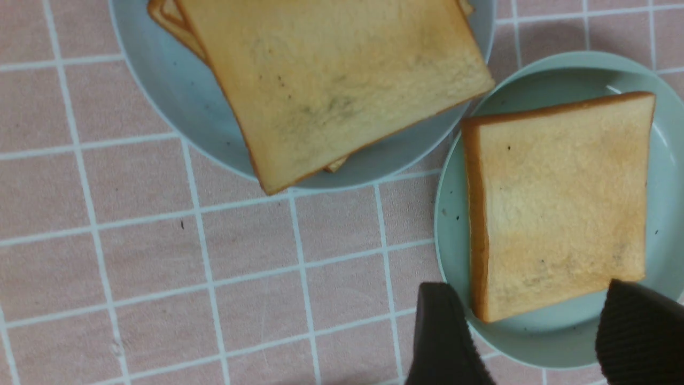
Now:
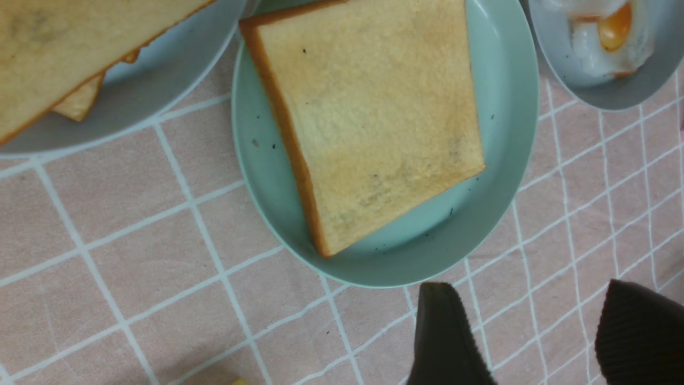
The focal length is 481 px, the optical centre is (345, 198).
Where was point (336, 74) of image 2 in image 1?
[528, 169]
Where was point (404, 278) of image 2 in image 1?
[548, 362]
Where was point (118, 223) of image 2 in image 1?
[330, 253]
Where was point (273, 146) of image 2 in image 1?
[457, 218]
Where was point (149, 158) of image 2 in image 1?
[364, 207]
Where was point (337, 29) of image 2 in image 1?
[537, 134]
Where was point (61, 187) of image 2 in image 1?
[301, 217]
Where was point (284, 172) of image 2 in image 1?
[460, 241]
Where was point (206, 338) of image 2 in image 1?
[367, 366]
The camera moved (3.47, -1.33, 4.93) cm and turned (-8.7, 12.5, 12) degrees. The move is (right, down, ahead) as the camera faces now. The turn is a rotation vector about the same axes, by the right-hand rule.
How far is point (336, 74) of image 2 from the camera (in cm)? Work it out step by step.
Match in image 1: (528, 169)
Lens distortion: small
With the camera's turn undone = (528, 169) rotated by (8.7, -12.5, -12) degrees = (402, 72)
Disparity in x = 402 - 336 = 66 px
Pixels from centre = 402 - 345 = 57 px
Depth = (focal length × move right - pixels from centre × move ahead) / disparity = (481 × 3.47 - 57 × 4.93) / 66 = (1669.07 - 281.01) / 66 = 1388.06 / 66 = 21.0 cm
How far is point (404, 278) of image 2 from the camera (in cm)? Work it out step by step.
Match in image 1: (548, 362)
Lens distortion: small
With the camera's turn undone = (548, 362) rotated by (8.7, -12.5, -12) degrees = (448, 246)
Disparity in x = 448 - 404 = 44 px
Pixels from centre = 448 - 345 = 103 px
Depth = (focal length × move right - pixels from centre × move ahead) / disparity = (481 × 3.47 - 103 × 4.93) / 44 = (1669.07 - 507.79) / 44 = 1161.28 / 44 = 26.4 cm
